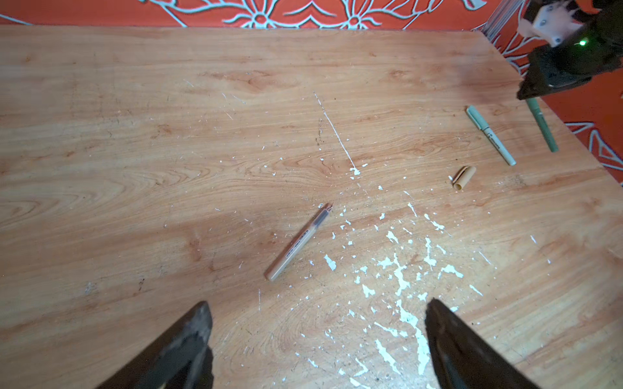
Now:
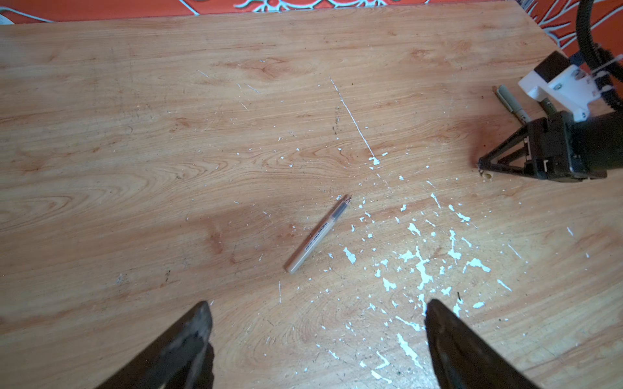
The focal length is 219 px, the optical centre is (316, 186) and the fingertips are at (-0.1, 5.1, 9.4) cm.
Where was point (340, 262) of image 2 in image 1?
[320, 269]
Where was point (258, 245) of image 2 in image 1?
[238, 252]
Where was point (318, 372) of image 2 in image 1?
[297, 381]
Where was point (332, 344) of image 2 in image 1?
[311, 352]
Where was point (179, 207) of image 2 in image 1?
[157, 214]
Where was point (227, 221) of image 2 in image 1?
[207, 229]
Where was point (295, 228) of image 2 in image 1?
[276, 235]
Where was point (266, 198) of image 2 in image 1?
[248, 206]
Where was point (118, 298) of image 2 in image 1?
[85, 309]
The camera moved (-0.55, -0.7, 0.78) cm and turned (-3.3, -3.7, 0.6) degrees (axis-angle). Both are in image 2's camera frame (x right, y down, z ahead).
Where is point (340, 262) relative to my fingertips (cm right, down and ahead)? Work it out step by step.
In image 1: (320, 269)
Lens distortion: small
With the camera's turn undone = (320, 269) rotated by (3.3, 3.7, -0.6) degrees = (335, 255)
Parallax in y = 255 - 262 = -7 px, too small to triangulate
Estimated depth: about 27.4 cm
Right of the camera: about 2.9 cm
Down from the camera: about 8.8 cm
Offset = (right, down, depth) - fingertips = (2.9, 8.8, 27.4) - (-0.1, 5.1, 9.4) = (3.0, 3.7, 18.0) cm
Between the fingers? no
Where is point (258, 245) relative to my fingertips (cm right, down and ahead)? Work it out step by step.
In image 1: (238, 252)
Lens distortion: small
With the camera's turn undone = (238, 252) rotated by (3.3, 3.7, -0.6) degrees = (255, 238)
Parallax in y = 238 - 245 = -7 px, too small to triangulate
Estimated depth: about 27.2 cm
Right of the camera: about -7.3 cm
Down from the camera: about 6.8 cm
Offset = (right, down, depth) - fingertips = (-7.3, 6.8, 27.2) - (-0.1, 5.1, 9.4) = (-7.2, 1.7, 17.8) cm
Between the fingers? no
